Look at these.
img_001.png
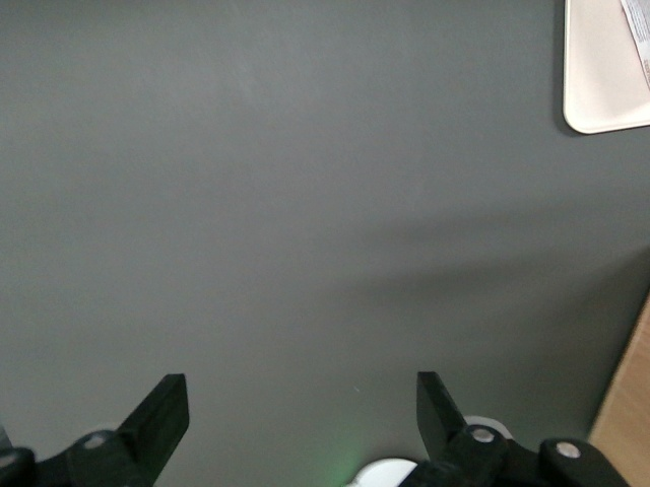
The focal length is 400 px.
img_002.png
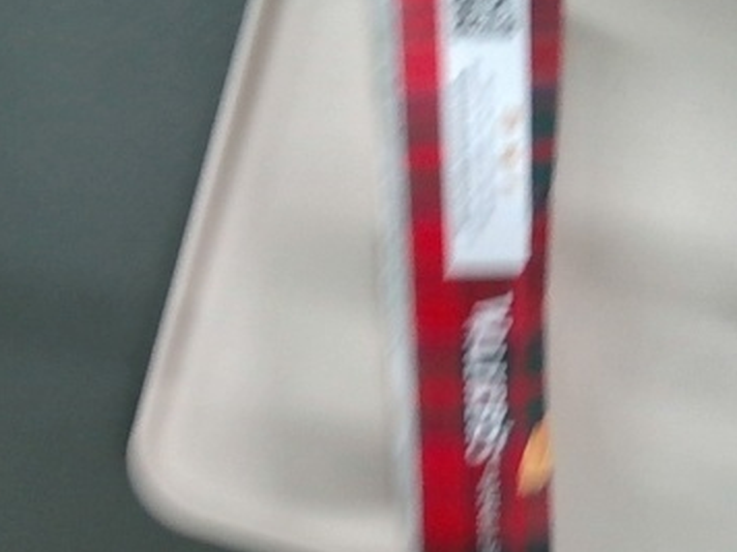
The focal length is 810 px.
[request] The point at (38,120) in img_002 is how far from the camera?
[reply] 0.301 meters from the camera.
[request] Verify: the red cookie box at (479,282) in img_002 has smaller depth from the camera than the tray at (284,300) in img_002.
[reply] yes
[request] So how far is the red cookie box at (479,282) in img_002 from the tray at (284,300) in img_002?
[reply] About 0.111 meters.
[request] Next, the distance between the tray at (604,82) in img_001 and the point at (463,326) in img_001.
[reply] ~0.366 meters
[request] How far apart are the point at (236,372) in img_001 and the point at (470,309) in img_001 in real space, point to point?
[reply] 0.381 meters or so.
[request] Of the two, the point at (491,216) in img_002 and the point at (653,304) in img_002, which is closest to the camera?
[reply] The point at (491,216) in img_002 sits closer.
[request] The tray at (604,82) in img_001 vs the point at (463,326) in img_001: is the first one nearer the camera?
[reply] yes
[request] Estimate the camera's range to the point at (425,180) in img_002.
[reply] 0.219 meters from the camera.
